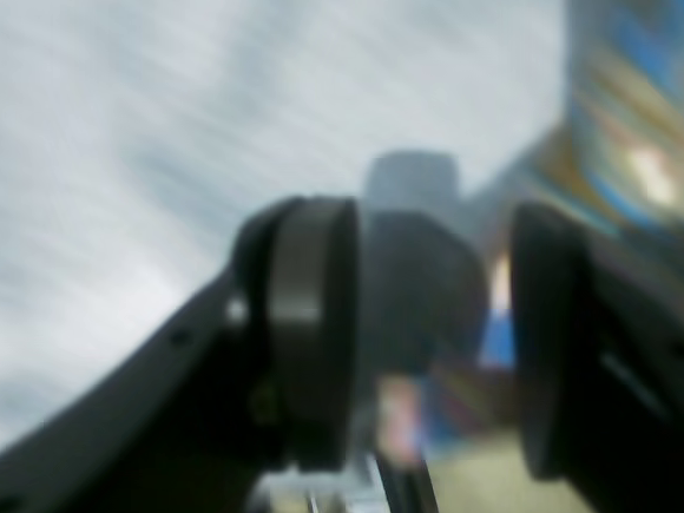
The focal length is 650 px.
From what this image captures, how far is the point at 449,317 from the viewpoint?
0.145 m

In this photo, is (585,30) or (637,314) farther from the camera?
(585,30)

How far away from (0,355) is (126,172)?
5.7 cm

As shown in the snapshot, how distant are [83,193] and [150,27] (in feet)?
0.134

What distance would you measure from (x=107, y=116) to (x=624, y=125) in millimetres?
115

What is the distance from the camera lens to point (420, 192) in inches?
5.58

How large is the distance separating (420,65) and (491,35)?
1.6cm

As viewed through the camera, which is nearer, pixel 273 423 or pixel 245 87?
pixel 273 423

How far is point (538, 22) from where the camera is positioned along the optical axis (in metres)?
0.134

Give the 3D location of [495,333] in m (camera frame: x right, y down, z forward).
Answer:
(0.035, 0.017, 0.143)

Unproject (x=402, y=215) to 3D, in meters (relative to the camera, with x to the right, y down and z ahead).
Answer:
(0.014, -0.009, 0.143)

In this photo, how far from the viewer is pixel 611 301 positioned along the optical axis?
0.274 ft

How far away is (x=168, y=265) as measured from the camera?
15.6 cm

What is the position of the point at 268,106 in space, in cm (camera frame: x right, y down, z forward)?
(-1.6, -3.3, 14.7)

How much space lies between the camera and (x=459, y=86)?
0.454ft

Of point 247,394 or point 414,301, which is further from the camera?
point 414,301

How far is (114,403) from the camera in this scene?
0.075m

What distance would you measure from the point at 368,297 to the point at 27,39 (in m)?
0.097

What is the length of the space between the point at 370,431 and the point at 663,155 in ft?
0.297

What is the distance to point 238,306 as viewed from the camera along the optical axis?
8.9cm

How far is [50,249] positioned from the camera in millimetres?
163
